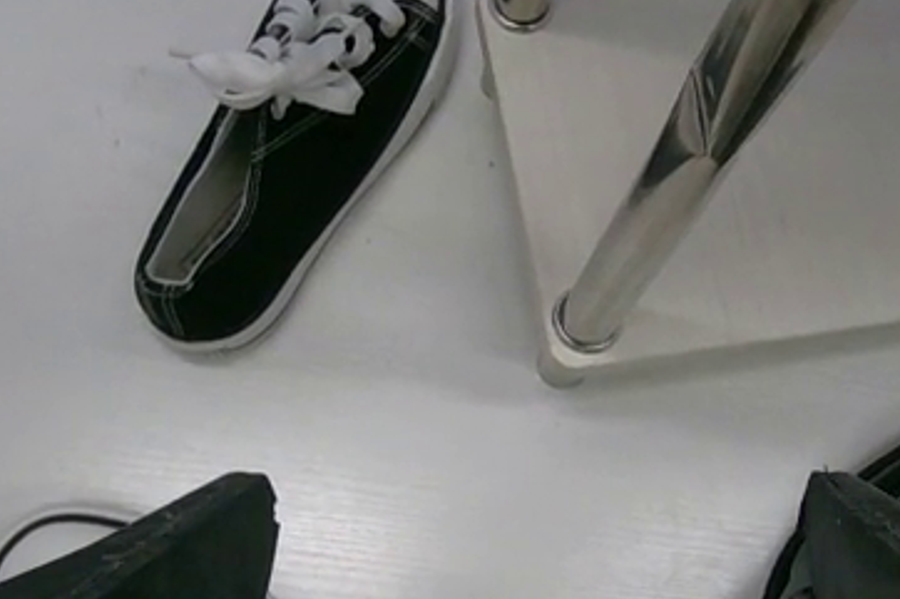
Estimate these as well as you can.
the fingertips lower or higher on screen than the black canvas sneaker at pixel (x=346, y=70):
lower
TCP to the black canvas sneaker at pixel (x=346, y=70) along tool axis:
31 centimeters
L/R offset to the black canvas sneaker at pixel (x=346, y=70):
left 10 centimeters
